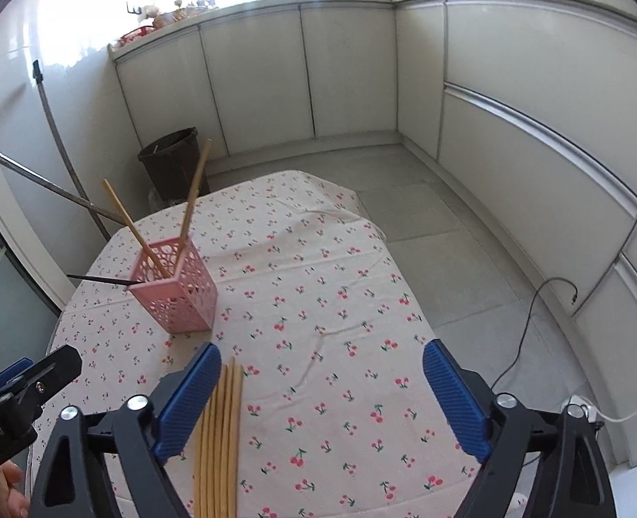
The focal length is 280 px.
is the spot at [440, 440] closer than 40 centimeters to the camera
Yes.
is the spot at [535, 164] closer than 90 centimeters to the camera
Yes.
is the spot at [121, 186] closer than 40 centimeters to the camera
No.
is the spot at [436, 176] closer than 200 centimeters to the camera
Yes.
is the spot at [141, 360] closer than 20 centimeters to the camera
No.
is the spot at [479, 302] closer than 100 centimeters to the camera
Yes.
